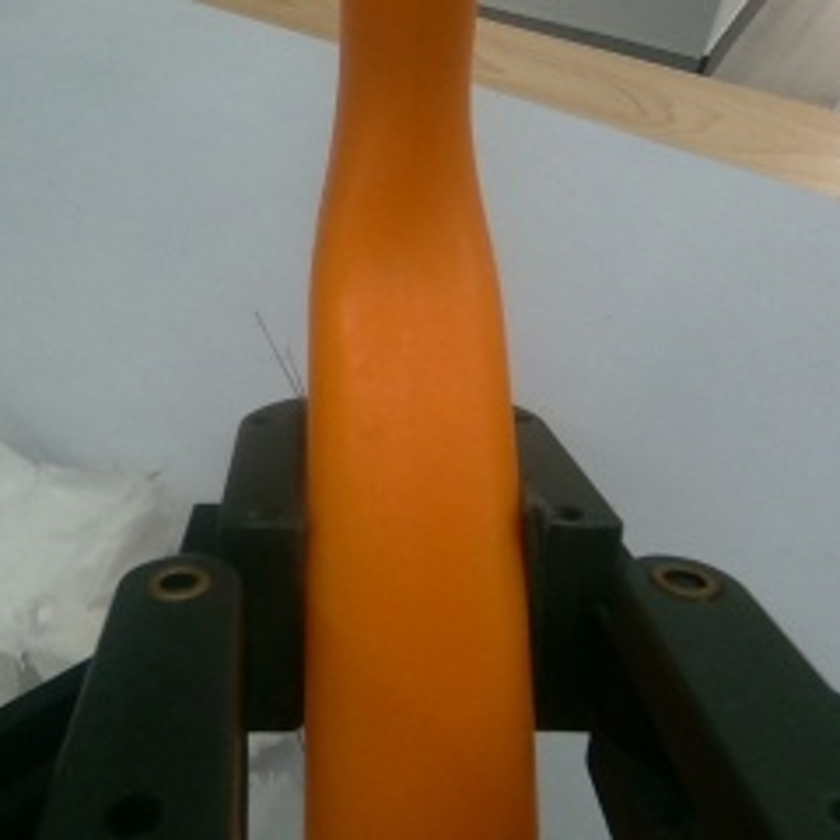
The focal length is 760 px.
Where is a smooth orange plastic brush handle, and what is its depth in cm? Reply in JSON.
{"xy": [418, 712], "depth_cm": 7.3}
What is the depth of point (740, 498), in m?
0.188
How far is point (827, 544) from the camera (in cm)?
17.8
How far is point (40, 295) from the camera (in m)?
0.246
